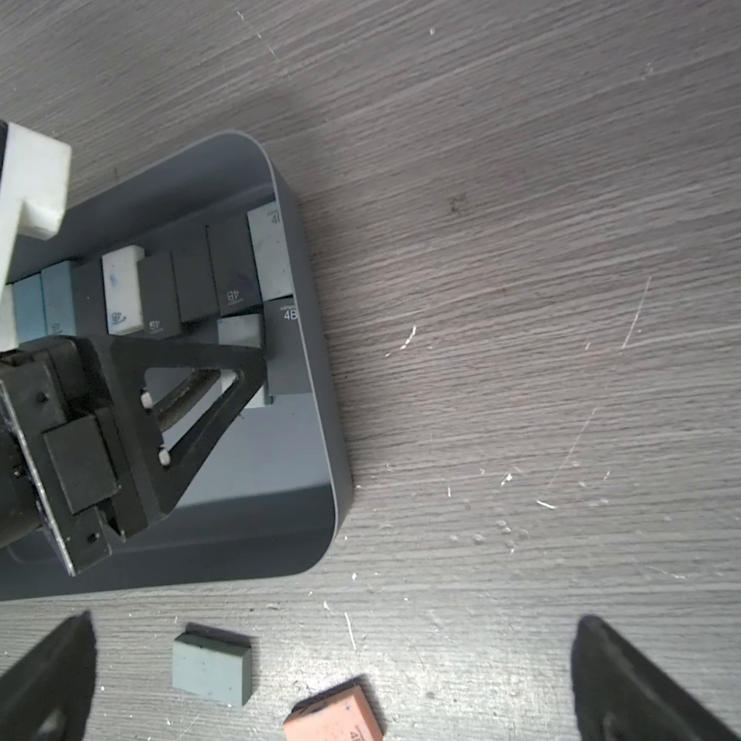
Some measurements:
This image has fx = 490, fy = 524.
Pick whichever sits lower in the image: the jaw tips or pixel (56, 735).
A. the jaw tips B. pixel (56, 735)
B.
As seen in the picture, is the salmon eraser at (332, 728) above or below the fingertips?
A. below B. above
A.
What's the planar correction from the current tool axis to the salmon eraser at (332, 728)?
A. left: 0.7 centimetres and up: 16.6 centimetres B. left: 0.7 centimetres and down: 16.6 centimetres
B.
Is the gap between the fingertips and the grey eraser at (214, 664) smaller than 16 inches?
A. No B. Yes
B.
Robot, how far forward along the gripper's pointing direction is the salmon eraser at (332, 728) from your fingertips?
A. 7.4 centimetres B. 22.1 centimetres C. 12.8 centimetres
A.
